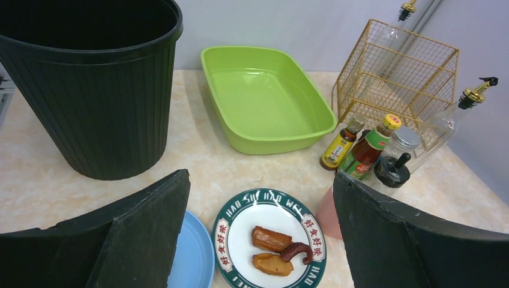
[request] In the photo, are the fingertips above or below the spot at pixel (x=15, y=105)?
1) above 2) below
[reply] 2
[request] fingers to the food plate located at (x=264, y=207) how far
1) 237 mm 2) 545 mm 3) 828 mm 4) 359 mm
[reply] 4
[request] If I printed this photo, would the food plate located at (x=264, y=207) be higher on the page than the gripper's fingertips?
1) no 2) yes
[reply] 1
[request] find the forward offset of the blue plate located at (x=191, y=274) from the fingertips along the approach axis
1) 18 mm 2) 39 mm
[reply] 1
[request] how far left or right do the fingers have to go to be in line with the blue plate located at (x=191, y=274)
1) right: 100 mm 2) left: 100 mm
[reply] 2
